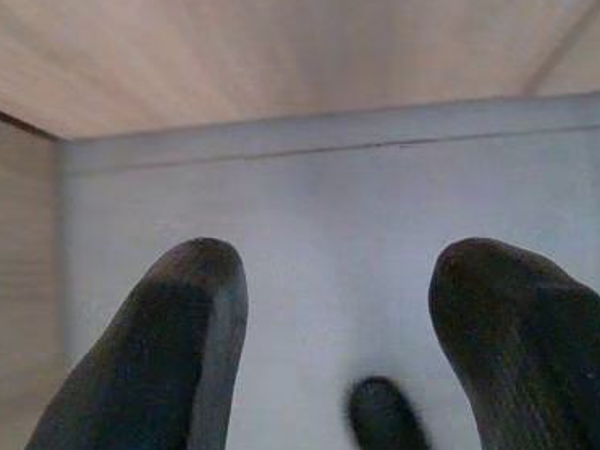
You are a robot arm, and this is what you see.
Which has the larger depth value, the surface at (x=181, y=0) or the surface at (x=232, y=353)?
surface at (x=181, y=0)
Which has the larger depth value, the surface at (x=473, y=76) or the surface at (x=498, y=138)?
surface at (x=498, y=138)
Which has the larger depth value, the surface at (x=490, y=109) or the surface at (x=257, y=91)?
surface at (x=490, y=109)
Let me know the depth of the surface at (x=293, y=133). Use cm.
69.6
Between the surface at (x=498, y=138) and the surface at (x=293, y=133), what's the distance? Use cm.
21.2
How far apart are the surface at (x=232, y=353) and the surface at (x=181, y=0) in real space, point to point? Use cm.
33.9
